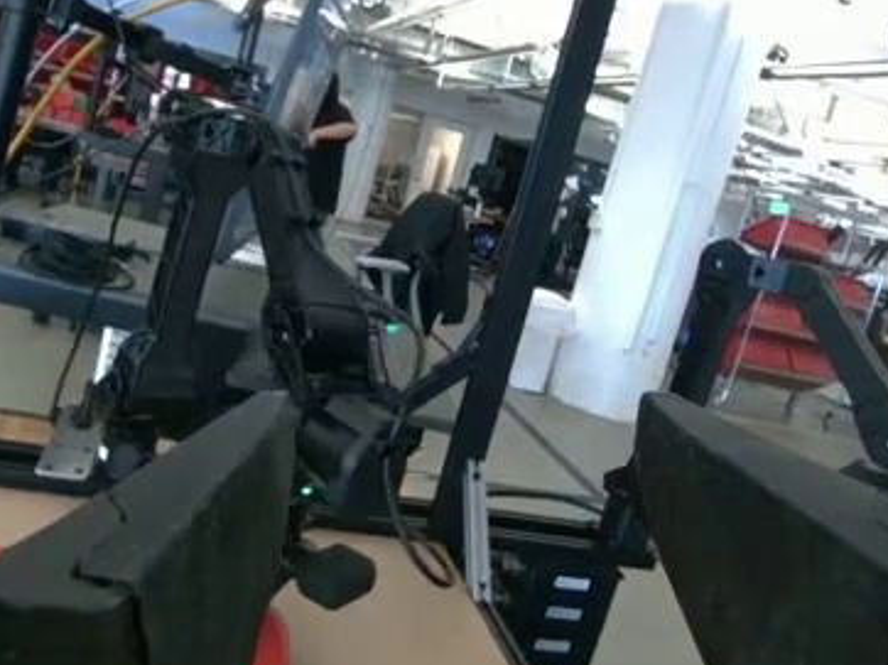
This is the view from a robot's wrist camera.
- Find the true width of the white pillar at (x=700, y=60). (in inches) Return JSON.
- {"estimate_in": 22.9}
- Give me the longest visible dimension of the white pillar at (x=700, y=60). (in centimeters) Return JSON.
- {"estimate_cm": 224.5}
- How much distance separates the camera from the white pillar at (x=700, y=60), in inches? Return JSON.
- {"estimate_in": 161.2}
